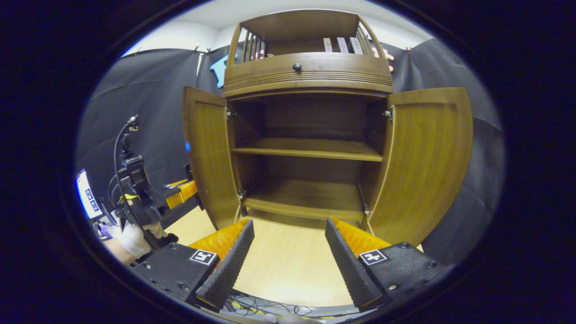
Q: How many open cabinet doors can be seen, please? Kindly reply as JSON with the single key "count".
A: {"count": 2}
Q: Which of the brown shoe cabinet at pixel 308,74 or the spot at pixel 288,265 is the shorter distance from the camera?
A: the brown shoe cabinet
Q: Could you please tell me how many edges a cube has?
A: A cube has 12 edges.
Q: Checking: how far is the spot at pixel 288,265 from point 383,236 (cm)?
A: 33.9 cm
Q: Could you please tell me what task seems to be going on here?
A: A robot or hand-held gripper seems to be opening or closing the doors of a cabinet, or getting ready to reach inside it.
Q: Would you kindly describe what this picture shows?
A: A fisheye view past a gripper's black and orange jaws shows a brown wooden cabinet with its doors open and its shelves empty, standing on a light wood-coloured surface in front of dark curtains.
